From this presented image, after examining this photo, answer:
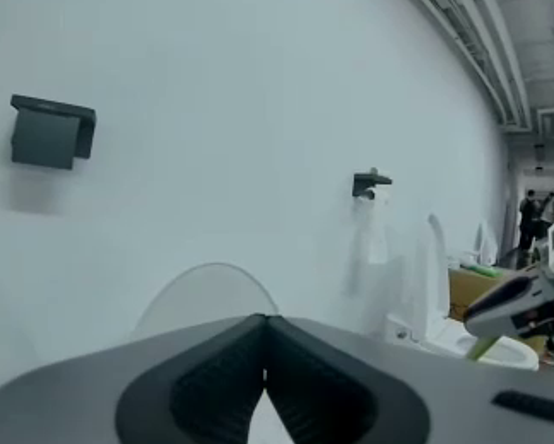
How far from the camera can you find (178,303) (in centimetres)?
42.7

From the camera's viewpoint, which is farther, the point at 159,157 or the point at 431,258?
the point at 431,258

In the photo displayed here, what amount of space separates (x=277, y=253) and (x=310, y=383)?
2.594 feet

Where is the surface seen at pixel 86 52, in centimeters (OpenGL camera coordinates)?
(-45.8, 40.2, -44.6)

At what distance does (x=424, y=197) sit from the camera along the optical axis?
59.77 inches

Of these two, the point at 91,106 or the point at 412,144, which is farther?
the point at 412,144

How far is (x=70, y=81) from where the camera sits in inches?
17.45

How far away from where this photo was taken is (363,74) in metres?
1.041

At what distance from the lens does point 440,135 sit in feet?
5.321

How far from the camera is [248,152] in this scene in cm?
75.5

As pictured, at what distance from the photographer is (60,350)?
509 mm

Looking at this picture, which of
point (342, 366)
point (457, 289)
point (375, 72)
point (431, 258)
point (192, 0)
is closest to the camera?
point (342, 366)

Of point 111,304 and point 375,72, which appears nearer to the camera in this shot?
point 111,304

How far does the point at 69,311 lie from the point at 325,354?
0.706m

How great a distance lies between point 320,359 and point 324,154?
3.048 feet

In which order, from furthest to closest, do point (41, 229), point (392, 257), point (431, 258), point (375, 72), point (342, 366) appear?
point (392, 257) > point (431, 258) > point (375, 72) > point (41, 229) > point (342, 366)

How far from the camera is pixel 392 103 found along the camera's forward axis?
120.5 cm

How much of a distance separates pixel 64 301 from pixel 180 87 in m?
0.627

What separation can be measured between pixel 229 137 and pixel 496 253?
3.424 metres

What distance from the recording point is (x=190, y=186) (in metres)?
0.665

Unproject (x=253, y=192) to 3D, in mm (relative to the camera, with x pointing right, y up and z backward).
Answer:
(-70, 92, -783)

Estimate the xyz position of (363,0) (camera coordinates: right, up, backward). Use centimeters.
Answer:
(46.3, 111.5, -101.3)

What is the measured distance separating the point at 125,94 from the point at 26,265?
0.479m
